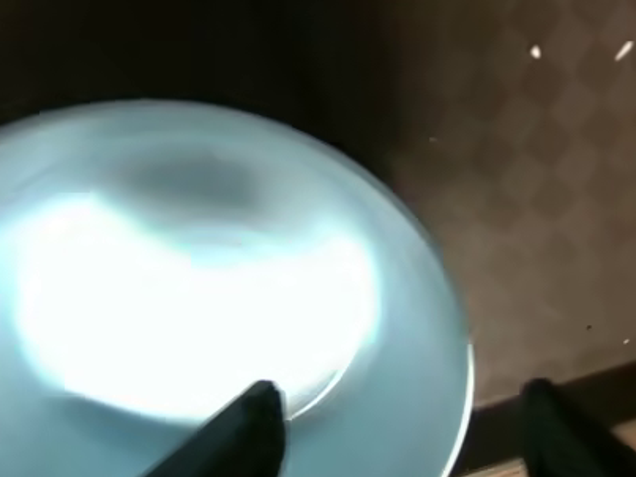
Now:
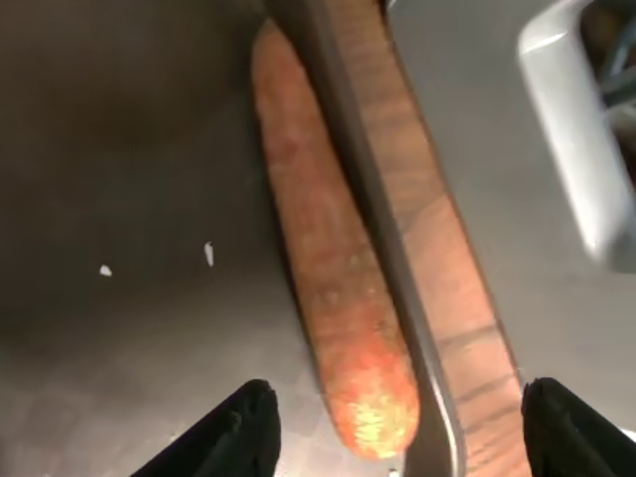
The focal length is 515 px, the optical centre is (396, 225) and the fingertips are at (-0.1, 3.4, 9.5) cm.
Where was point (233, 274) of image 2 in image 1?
[635, 73]
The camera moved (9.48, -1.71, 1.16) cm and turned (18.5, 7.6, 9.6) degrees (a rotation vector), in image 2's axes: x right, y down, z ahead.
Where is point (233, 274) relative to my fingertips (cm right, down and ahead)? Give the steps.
Same point in image 1: (635, 73)
Lens distortion: small
With the camera's turn undone = (635, 73) rotated by (-18.5, -7.6, -9.6) degrees = (535, 218)
Shift in x = 535 − 233 = 302 px
Pixels from centre = 535 − 396 = 139 px
Depth = (focal length × move right − pixels from centre × move ahead) / shift = (515 × 9.48 − 139 × 1.16) / 302 = (4882.2 − 161.24) / 302 = 4720.96 / 302 = 15.6 cm
Right of the camera = (x − centre x) × depth / focal length = (233 − 396) × 15.6 / 515 = -4.9 cm
Down from the camera = (y − centre y) × depth / focal length = (274 − 225) × 15.6 / 515 = 1.5 cm
From the fingertips = (right, down, depth) − fingertips = (-4.9, 1.5, 15.6) − (-0.1, 3.4, 9.5) = (-4.8, -1.9, 6.1) cm
Between the fingers? no
